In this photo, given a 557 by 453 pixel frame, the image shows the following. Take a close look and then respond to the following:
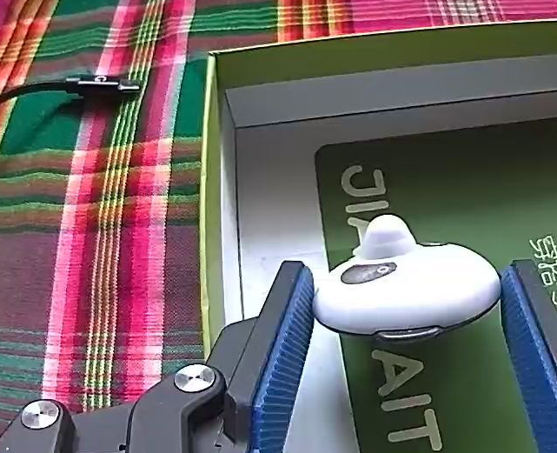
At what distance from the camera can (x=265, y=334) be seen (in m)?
0.098

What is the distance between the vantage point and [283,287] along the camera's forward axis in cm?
11.3

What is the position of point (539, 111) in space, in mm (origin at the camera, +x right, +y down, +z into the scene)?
(89, -38, 165)

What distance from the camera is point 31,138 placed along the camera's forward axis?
0.624 ft

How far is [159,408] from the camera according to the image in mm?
80

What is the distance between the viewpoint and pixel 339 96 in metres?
0.166

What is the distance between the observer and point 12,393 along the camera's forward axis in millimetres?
145

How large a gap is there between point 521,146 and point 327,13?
3.81 inches

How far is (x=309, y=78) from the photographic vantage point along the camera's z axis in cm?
16.0

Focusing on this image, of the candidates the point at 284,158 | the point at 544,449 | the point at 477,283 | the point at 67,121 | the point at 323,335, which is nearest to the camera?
the point at 544,449

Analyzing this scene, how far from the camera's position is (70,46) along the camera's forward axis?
214mm

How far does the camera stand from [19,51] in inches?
8.57

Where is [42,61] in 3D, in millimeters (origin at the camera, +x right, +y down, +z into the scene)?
(-107, -66, 212)

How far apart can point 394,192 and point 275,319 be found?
0.240 ft

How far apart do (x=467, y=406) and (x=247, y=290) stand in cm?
6.7

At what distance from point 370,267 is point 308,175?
55 millimetres

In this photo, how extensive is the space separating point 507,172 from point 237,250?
0.087m

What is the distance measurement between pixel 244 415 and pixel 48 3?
0.763 feet

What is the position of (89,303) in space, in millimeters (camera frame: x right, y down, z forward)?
(-59, 24, 157)

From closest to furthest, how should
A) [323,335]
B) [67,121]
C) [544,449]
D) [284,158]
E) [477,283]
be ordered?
[544,449] < [477,283] < [323,335] < [284,158] < [67,121]

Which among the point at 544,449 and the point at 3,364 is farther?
the point at 3,364

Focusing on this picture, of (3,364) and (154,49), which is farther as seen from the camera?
(154,49)

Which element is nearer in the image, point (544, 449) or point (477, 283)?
point (544, 449)
